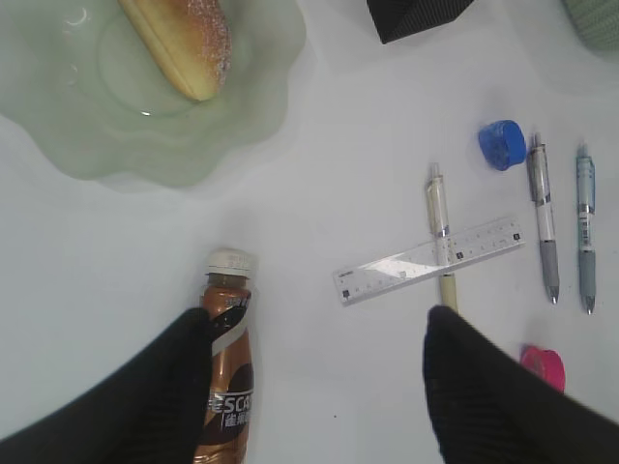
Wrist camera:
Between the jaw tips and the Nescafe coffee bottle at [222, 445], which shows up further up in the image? The jaw tips
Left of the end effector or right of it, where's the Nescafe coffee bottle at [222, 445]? left
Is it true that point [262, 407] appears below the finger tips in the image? Yes
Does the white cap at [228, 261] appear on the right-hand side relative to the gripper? No
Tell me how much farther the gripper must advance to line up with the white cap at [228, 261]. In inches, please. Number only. 8.2
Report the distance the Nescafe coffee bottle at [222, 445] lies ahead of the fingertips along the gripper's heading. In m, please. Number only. 0.140
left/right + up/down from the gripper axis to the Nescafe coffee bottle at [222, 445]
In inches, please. 2.4 left, 7.2 down
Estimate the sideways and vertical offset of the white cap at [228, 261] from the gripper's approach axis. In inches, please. 2.5 left, 3.2 down
